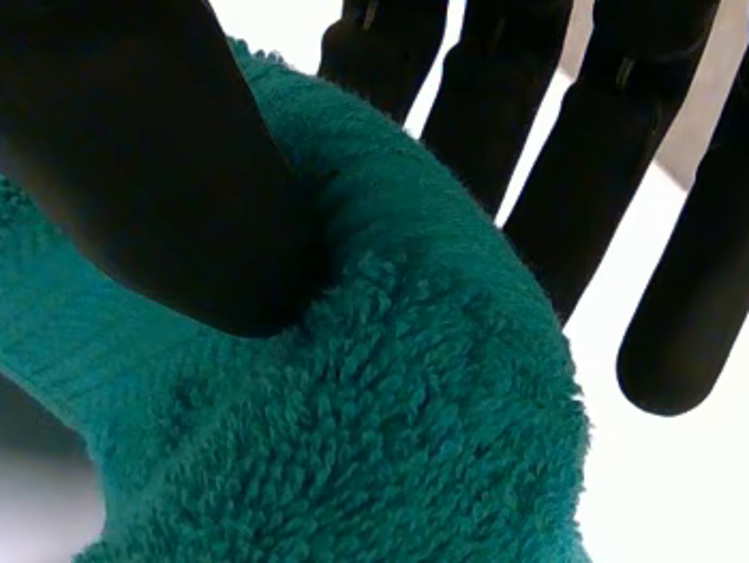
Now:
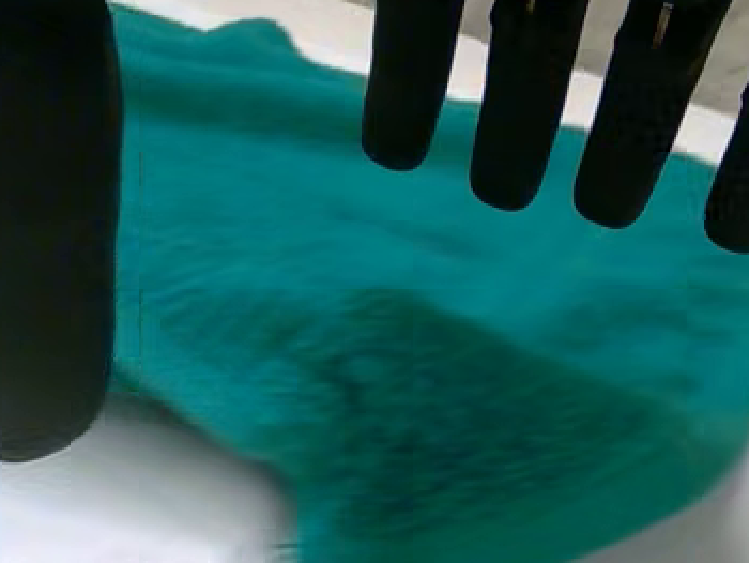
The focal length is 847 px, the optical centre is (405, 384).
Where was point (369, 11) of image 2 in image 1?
hidden
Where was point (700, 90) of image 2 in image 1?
out of view
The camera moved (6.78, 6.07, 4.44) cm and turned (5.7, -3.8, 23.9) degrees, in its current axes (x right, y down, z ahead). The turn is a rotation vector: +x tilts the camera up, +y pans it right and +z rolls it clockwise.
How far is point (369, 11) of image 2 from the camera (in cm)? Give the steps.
In image 1: hidden, so can't triangulate
Estimated depth ≈ 69.8 cm
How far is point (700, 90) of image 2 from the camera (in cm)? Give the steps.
In image 1: out of view, so can't triangulate
Estimated depth ≈ 59.9 cm
